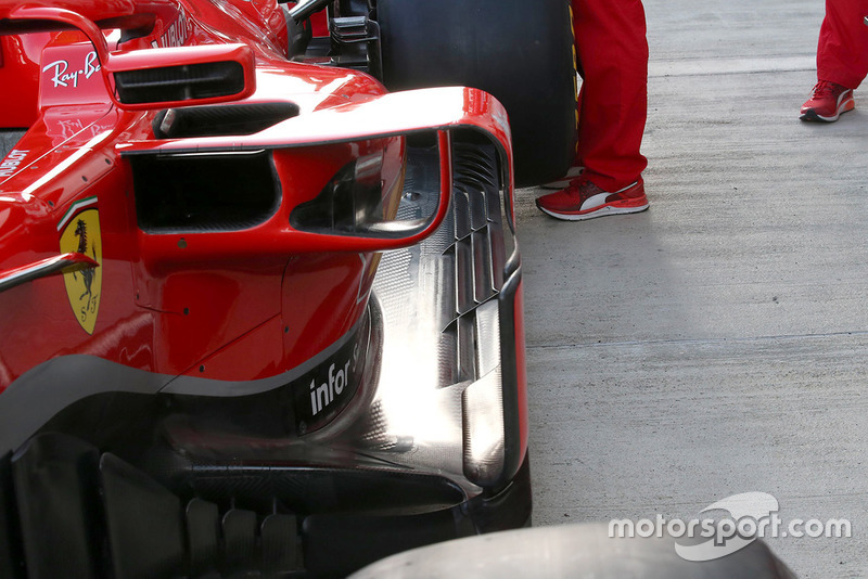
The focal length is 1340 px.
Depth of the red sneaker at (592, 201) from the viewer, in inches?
I'd estimate 123.7 in.

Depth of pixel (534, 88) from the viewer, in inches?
I'd estimate 102.8 in.

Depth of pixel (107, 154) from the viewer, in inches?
I'd estimate 58.9 in.

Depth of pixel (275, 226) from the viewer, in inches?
I'd estimate 60.0 in.

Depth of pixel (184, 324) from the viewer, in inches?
I'd estimate 62.5 in.

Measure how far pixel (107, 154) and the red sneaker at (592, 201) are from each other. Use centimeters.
roughly 180.4 cm

